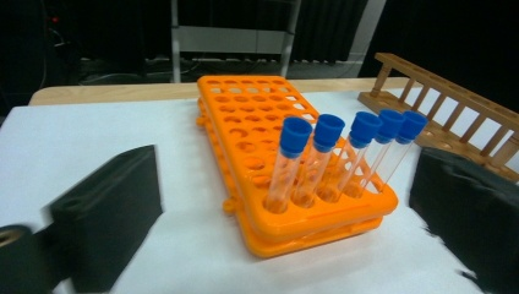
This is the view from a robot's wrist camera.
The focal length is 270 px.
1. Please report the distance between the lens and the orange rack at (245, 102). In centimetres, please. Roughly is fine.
31
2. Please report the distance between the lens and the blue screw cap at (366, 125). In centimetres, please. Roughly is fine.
16
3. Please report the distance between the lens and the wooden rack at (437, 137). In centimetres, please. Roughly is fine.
38
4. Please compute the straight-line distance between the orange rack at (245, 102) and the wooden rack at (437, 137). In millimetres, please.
284
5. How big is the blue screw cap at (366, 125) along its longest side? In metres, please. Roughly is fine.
0.02
